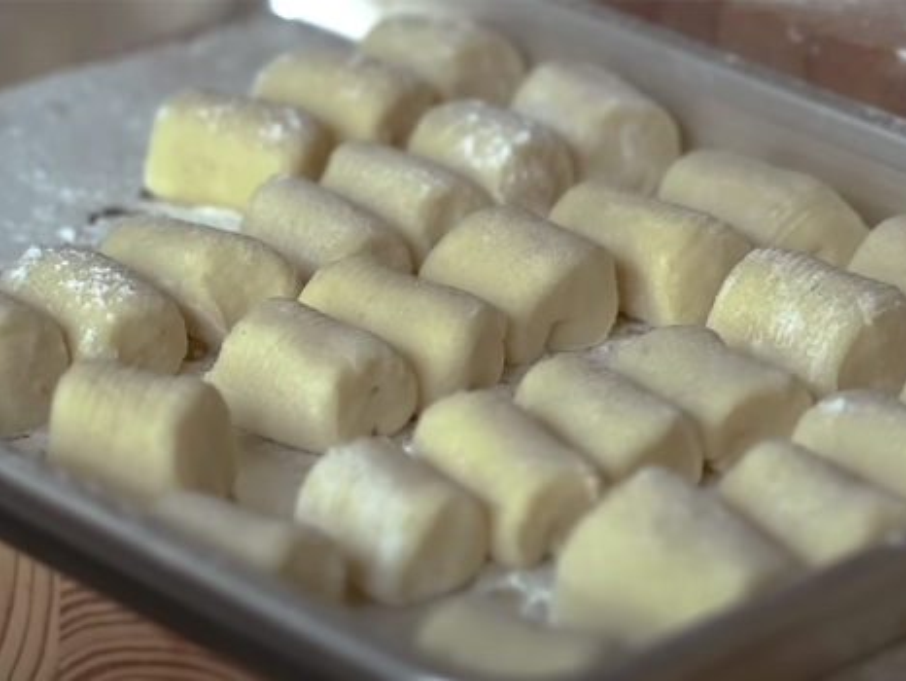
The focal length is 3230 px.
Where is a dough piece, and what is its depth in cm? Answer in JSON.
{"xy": [662, 561], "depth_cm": 48.5}
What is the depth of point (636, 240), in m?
0.600
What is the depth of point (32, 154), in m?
0.686
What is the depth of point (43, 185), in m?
0.672
